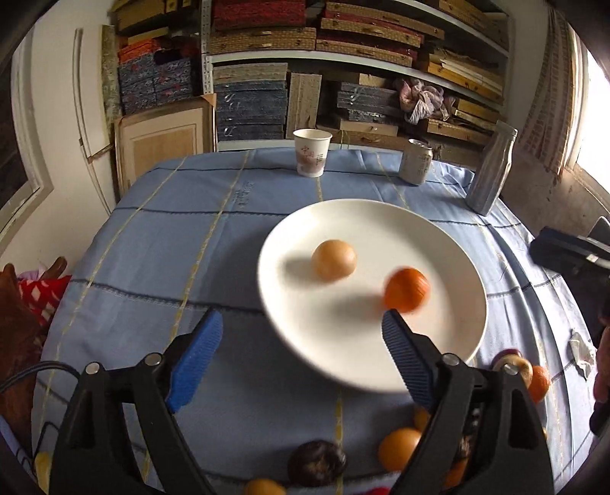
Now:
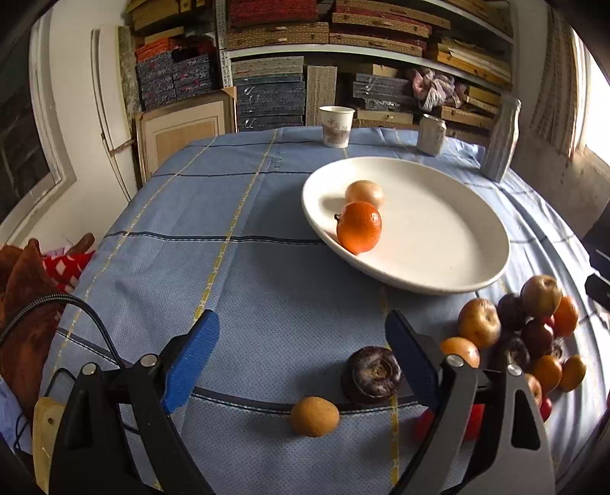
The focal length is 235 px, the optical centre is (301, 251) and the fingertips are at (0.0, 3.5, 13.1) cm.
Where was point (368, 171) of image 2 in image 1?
[341, 218]
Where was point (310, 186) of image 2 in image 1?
[271, 244]
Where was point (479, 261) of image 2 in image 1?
[451, 329]
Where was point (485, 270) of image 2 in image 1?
[457, 339]
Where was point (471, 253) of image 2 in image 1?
[444, 320]
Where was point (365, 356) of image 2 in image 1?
[310, 450]
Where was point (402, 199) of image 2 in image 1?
[375, 255]
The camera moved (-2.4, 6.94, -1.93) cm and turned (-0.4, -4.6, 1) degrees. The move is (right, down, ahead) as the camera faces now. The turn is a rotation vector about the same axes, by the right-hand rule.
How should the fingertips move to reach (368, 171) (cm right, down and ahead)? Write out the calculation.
In image 1: (341, 218)
Lens distortion: too large to triangulate
Estimated depth ~ 32.4 cm
Right of the camera ~ 10.0 cm
Down from the camera ~ -11.9 cm
From the fingertips = (right, down, depth) - fingertips = (10.0, -11.9, 32.4) - (0.0, 3.5, 13.1) = (10.0, -15.4, 19.3) cm
If I closed now, would that point be between the fingertips? no
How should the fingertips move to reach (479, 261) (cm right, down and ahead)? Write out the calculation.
In image 1: (451, 329)
Lens distortion: too large to triangulate
Estimated depth ~ 20.1 cm
Right of the camera ~ 19.2 cm
Down from the camera ~ 1.2 cm
From the fingertips = (right, down, depth) - fingertips = (19.2, 1.2, 20.1) - (0.0, 3.5, 13.1) = (19.2, -2.3, 7.0) cm
If I closed now, would that point be between the fingertips? no
